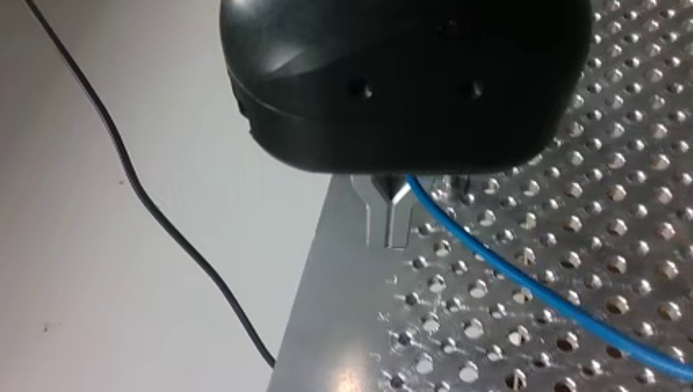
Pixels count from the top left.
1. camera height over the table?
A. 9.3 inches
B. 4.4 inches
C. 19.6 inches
A.
